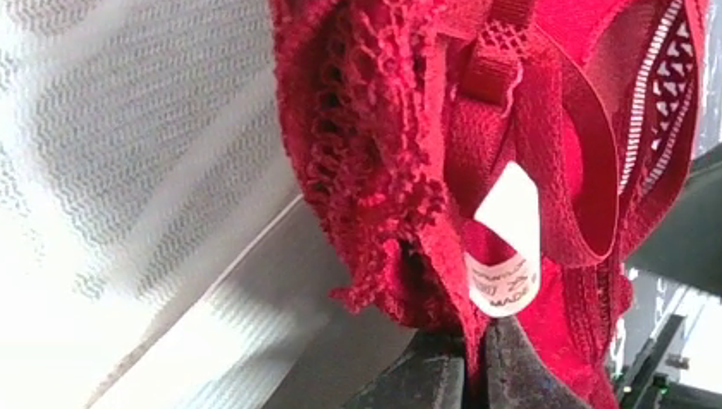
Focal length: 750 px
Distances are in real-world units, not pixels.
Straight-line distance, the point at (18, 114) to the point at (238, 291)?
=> In the real scene, the point at (18, 114) and the point at (238, 291) are separated by 48 mm, point to point.
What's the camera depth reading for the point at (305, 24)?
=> Seen from the camera, the point at (305, 24) lies at a depth of 94 mm.
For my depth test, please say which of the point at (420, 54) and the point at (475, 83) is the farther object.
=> Measured from the camera, the farther of the point at (420, 54) and the point at (475, 83) is the point at (475, 83).
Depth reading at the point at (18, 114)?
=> The point at (18, 114) lies at roughly 101 mm from the camera.
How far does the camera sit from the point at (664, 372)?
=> From the look of it, the point at (664, 372) is 475 mm from the camera.
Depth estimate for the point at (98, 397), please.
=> The photo places the point at (98, 397) at a depth of 116 mm.
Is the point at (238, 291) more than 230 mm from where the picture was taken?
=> No.
